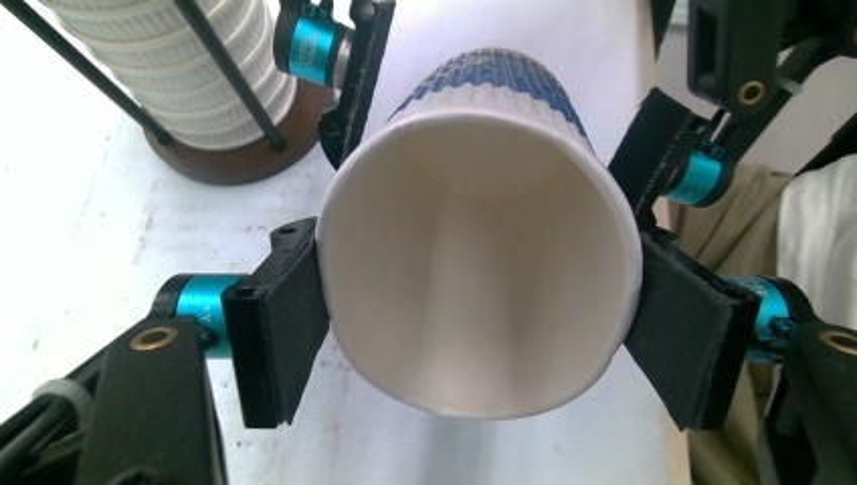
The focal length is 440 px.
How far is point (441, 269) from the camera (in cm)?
13.8
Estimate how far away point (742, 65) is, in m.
0.097
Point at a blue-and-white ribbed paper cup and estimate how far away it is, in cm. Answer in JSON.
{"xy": [480, 257], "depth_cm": 14.5}
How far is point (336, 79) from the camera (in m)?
0.103
